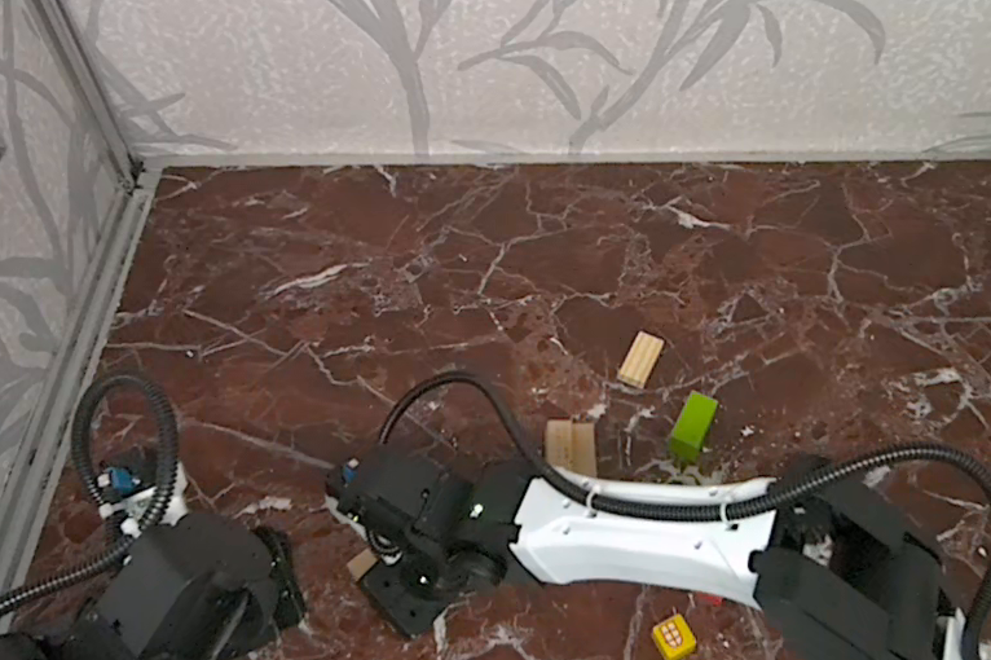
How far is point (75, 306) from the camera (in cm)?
115.8
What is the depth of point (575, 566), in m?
0.616
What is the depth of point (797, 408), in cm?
100.8
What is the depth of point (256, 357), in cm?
105.3
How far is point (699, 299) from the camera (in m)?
1.109
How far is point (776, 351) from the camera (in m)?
1.063
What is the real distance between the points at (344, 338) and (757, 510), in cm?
63.3
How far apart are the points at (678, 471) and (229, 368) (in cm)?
49.7
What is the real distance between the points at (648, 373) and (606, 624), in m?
0.269
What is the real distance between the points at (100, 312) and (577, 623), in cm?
66.4
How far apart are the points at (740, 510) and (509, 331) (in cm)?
55.9
